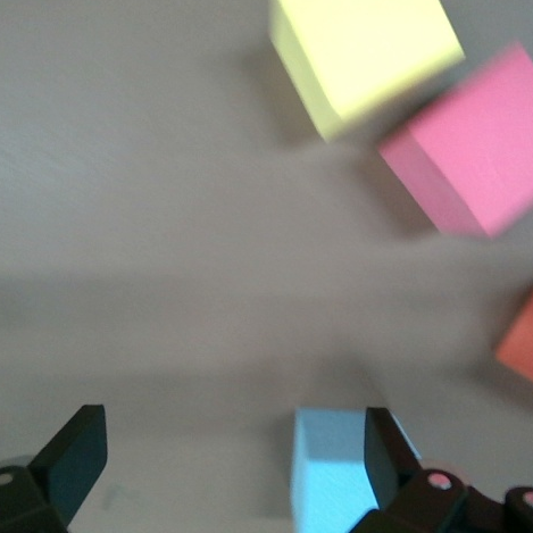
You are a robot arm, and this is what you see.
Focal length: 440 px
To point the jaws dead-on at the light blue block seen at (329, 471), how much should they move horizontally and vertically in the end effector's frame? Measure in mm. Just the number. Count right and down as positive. [42, 42]
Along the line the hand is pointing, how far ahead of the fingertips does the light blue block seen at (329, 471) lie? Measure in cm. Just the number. 4.6
